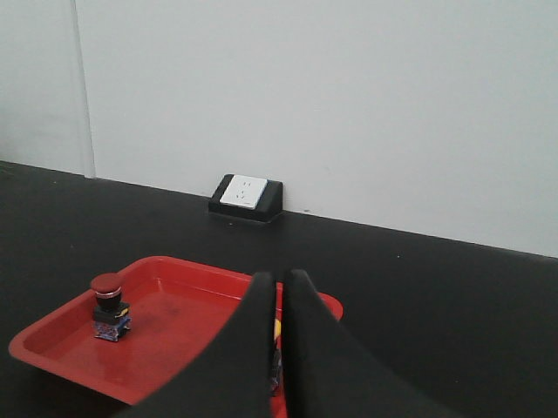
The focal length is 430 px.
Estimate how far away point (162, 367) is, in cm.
49.4
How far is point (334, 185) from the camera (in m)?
0.936
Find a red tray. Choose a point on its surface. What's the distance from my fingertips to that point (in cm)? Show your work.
Where the fingertips would meet: at (277, 302), depth ≈ 12.0 cm
Red tray: at (180, 300), depth ≈ 62.4 cm
Ahead = object depth − fingertip depth = 62.4 − 12.0 = 50.4 cm
Right of the fingertips ≈ -14.0 cm
Down from the fingertips ≈ 12.3 cm
Distance = √(ahead² + right² + down²) = √(50.4² + (-14.0)² + 12.3²) = 53.7 cm
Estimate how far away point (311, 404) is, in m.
0.062
